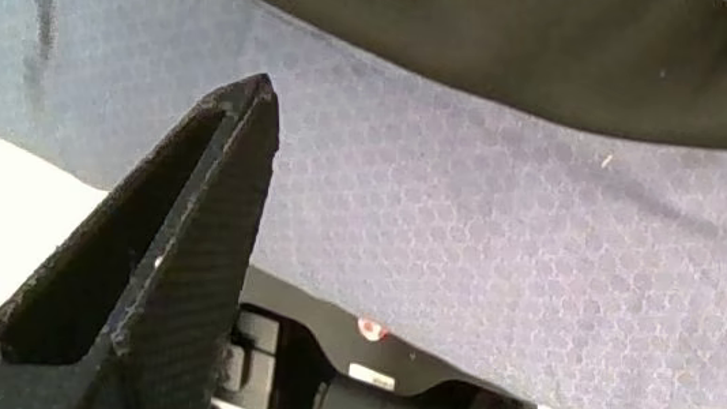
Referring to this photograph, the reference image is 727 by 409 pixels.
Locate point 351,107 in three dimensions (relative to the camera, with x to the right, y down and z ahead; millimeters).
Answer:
(-3, -33, 303)

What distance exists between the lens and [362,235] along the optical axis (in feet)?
1.076

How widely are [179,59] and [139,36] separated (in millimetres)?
19

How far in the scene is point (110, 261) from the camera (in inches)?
3.63

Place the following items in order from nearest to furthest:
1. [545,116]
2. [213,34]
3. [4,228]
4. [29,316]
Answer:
[29,316] < [545,116] < [213,34] < [4,228]

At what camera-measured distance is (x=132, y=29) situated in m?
0.348

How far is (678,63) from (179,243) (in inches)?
6.07

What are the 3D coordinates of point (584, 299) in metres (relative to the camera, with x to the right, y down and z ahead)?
(0.073, 0.032, 0.286)

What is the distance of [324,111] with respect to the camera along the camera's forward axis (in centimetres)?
31.0

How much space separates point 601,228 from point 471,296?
0.061m

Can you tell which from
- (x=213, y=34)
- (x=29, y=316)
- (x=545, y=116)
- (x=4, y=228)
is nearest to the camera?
(x=29, y=316)

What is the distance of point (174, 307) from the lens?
9.1cm

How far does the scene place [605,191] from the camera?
0.265 m

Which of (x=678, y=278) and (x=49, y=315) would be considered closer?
(x=49, y=315)

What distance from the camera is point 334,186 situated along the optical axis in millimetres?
323

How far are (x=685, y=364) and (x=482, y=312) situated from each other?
74 millimetres

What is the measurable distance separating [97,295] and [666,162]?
197 millimetres

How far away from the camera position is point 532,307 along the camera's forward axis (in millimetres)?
299

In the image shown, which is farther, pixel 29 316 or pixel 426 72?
pixel 426 72

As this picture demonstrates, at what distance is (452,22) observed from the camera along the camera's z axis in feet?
0.735

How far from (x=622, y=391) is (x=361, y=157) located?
12.1 centimetres

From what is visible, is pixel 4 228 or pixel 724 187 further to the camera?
pixel 4 228

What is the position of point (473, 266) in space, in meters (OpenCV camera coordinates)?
(0.039, 0.021, 0.306)
